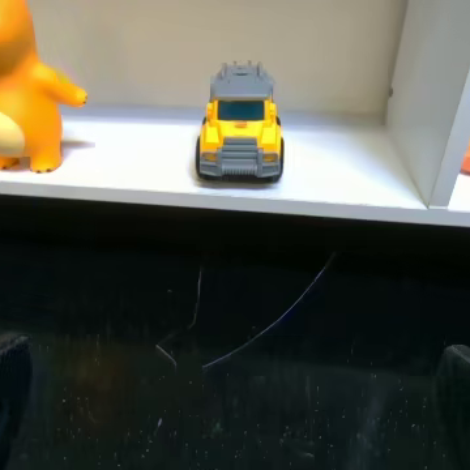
Question: Point to the truck.
Answer: column 240, row 124

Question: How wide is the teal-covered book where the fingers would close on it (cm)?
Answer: Not visible.

